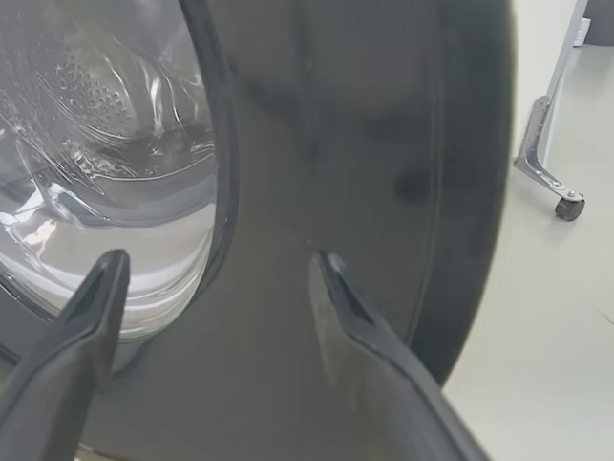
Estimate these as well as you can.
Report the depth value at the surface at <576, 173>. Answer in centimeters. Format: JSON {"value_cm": 139.3}
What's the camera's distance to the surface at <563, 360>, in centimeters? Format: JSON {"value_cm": 79.0}
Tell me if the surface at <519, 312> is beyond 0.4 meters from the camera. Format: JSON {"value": true}
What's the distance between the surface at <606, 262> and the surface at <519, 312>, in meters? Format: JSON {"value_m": 0.280}
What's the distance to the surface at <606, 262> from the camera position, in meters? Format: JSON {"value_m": 1.027}
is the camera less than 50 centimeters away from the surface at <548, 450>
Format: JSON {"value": false}
